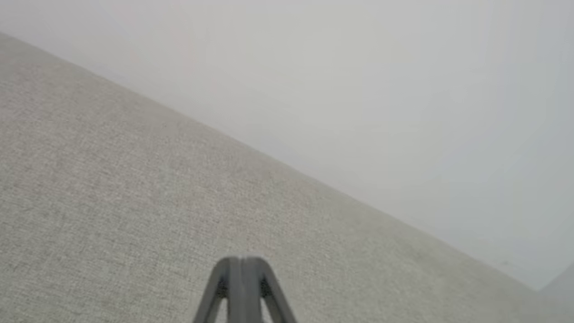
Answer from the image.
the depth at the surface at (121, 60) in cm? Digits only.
60.3
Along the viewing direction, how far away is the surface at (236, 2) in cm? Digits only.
58.1
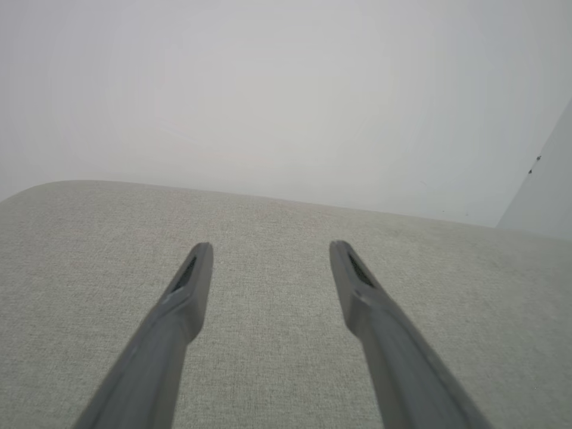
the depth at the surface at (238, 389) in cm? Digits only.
21.0
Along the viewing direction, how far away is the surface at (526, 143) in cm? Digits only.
71.2
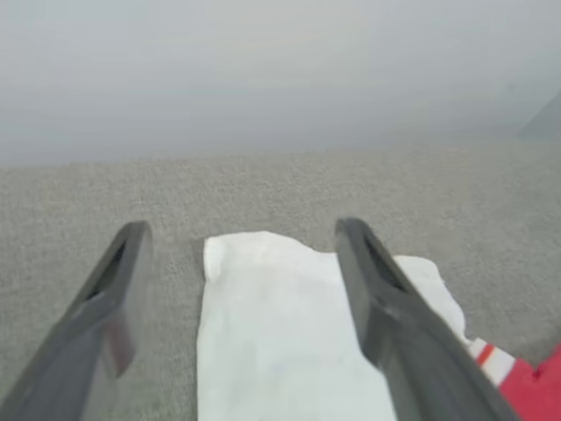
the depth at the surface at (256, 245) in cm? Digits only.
27.4
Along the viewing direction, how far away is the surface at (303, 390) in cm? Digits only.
22.5
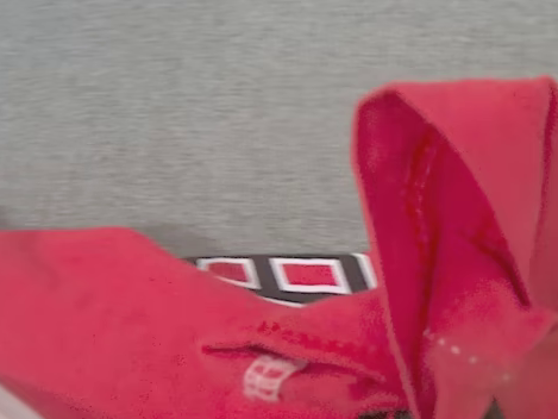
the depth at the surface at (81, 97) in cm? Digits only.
26.8
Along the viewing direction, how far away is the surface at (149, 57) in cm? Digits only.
26.5
